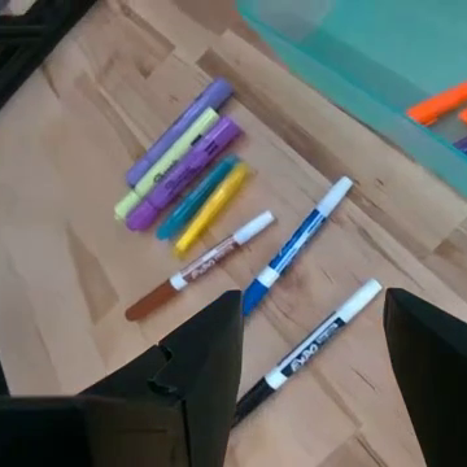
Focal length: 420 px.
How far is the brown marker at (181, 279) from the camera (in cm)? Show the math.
Real size ≈ 13.4 cm
Endpoints: (129, 318), (271, 214)
Size in pixels = √((271 - 129)² + (318 - 214)²) = 176 px
Distance from the camera = focal length × real size / size in pixels = 420 × 13.4 / 176 = 32.0 cm
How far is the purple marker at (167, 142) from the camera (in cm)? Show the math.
Real size ≈ 11.7 cm
Endpoints: (128, 182), (227, 83)
Size in pixels = √((227 - 128)² + (182 - 83)²) = 140 px
Distance from the camera = focal length × real size / size in pixels = 420 × 11.7 / 140 = 35.1 cm
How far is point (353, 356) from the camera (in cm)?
24.7
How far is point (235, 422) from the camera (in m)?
0.257
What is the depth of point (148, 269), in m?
0.334
